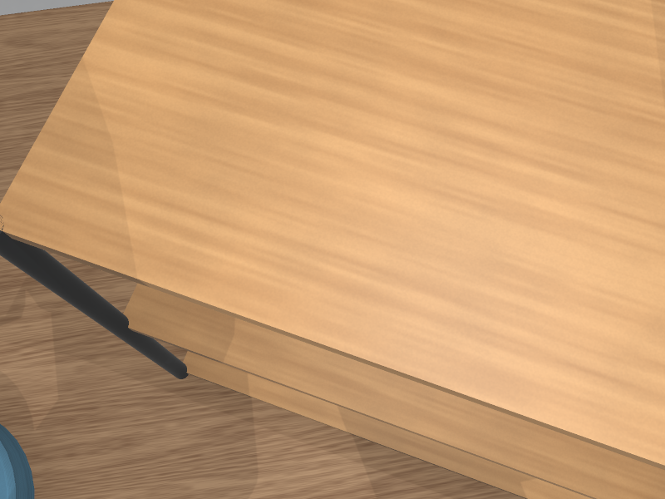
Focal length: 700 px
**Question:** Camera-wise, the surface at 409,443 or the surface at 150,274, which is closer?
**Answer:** Measured from the camera, the closer of the surface at 409,443 and the surface at 150,274 is the surface at 150,274.

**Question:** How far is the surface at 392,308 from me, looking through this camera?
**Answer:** The range from the camera to the surface at 392,308 is 0.212 m.

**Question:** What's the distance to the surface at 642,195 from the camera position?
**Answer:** The surface at 642,195 appears at a camera distance of 0.223 m.

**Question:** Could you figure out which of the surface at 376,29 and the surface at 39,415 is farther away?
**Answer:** Of the surface at 376,29 and the surface at 39,415, the one sitting further away is the surface at 39,415.

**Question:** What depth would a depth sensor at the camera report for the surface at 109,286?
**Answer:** The distance between the lens and the surface at 109,286 is 0.508 m.

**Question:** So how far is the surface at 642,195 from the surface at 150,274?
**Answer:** The actual distance between the surface at 642,195 and the surface at 150,274 is close to 0.158 m.

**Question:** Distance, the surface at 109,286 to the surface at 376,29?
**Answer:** The real-world distance between the surface at 109,286 and the surface at 376,29 is approximately 0.334 m.

